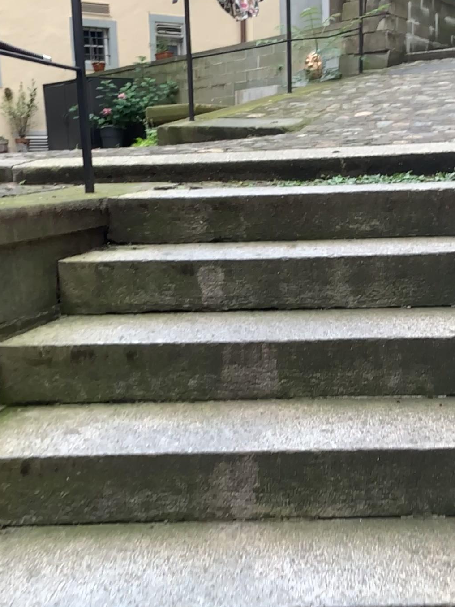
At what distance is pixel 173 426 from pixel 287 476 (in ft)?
1.08

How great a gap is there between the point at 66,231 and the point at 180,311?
465 mm

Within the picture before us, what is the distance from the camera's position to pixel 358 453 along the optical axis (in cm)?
173

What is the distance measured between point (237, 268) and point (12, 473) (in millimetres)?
961

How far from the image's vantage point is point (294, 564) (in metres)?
1.53

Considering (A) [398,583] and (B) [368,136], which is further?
(B) [368,136]

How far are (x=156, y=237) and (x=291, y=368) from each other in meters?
0.78

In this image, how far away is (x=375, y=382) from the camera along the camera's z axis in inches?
78.4

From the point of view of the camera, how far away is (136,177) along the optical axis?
9.89 ft

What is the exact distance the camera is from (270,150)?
318cm

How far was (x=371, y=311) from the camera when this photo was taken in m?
2.19

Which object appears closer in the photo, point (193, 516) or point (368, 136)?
point (193, 516)

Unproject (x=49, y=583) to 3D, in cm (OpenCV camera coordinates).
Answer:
(-37, 58, 148)

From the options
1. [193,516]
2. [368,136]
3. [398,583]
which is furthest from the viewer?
[368,136]

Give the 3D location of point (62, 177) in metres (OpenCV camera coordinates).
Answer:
(-0.73, -0.56, 3.17)

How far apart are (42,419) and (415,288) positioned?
47.2 inches

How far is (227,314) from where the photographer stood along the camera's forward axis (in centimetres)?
218

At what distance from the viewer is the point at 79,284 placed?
2300mm

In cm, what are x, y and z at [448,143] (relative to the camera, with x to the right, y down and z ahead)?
(92, -66, 299)

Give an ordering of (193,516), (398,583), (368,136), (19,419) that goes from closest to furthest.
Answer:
(398,583)
(193,516)
(19,419)
(368,136)

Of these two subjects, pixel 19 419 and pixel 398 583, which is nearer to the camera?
pixel 398 583

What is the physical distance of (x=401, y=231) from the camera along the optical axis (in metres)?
2.49

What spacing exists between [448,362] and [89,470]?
3.31 feet
